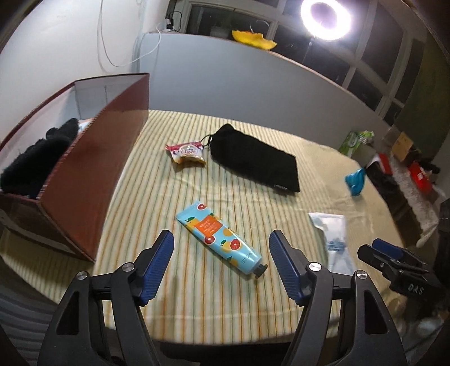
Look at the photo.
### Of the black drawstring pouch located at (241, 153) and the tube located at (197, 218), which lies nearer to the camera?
The tube

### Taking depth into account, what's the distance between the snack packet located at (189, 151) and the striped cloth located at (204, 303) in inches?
8.1in

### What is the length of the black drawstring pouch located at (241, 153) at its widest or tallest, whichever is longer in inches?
6.5in

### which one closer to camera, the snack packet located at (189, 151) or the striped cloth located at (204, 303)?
The striped cloth

